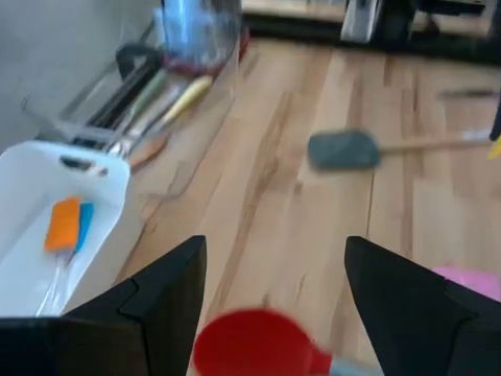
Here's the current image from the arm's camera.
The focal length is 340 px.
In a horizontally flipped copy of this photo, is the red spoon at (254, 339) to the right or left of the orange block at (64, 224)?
Left
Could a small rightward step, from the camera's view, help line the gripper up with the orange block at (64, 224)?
No
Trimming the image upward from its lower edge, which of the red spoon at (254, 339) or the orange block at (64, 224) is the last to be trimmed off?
The orange block
